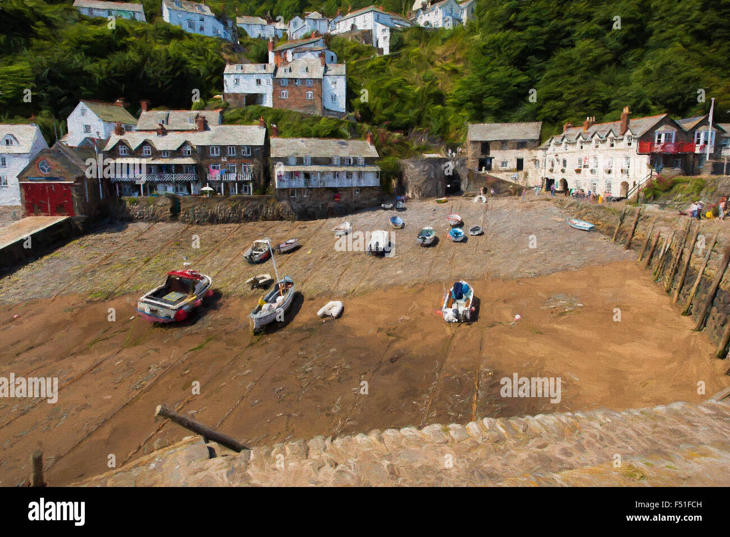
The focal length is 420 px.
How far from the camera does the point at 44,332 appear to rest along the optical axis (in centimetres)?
2448

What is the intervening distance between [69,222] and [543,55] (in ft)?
211

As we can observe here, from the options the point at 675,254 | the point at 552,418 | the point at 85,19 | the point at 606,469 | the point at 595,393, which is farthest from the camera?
the point at 85,19

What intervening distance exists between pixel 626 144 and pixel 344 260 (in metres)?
29.4

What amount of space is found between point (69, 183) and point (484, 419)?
132 feet

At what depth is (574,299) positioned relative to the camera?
79.7 feet

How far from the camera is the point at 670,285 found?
2405cm

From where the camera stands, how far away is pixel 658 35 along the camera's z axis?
55312 millimetres

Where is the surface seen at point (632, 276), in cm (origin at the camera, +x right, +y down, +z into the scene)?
(1685, 48, 2641)

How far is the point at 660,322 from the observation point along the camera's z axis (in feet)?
70.7

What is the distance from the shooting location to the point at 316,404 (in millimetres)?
17234

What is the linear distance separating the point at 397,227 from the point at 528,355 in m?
19.1

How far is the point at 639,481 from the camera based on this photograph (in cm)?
791

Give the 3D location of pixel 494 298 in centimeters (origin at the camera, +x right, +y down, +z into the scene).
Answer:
(786, 182, 2531)

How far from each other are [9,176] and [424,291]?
42.4m

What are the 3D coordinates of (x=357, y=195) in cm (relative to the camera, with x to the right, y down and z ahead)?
(-75, -774, 4456)

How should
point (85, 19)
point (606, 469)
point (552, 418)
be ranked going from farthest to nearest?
point (85, 19) → point (552, 418) → point (606, 469)

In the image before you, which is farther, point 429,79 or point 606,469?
point 429,79

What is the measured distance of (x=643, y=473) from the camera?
8.24 meters

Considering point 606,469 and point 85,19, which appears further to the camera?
point 85,19

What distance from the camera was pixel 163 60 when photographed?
2381 inches

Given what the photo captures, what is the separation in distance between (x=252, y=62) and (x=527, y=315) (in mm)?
72709

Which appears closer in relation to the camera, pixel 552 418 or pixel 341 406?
pixel 552 418
